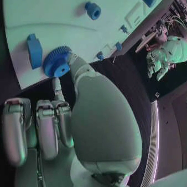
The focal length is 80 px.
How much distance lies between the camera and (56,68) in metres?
0.111

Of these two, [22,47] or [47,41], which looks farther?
[47,41]

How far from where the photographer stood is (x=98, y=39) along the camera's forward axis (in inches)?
6.61

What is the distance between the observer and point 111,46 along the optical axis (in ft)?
0.902

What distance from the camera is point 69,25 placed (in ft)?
0.270

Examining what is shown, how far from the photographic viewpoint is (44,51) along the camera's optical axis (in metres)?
0.088

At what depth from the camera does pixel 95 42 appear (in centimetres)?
17.5

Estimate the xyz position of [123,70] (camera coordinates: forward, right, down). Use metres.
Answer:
(1.307, 0.545, -0.318)

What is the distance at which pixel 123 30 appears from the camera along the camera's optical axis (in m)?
0.189

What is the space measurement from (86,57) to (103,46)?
6.2 centimetres

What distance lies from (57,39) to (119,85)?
3.308 feet

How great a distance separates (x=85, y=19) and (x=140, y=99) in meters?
1.780

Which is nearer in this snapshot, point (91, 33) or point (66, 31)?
point (66, 31)

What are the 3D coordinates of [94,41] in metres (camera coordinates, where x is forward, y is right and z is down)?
(0.168, 0.007, -0.101)

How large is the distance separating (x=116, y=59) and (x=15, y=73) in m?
1.379

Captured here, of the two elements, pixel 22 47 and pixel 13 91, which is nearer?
pixel 22 47

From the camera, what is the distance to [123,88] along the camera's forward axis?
1.089m
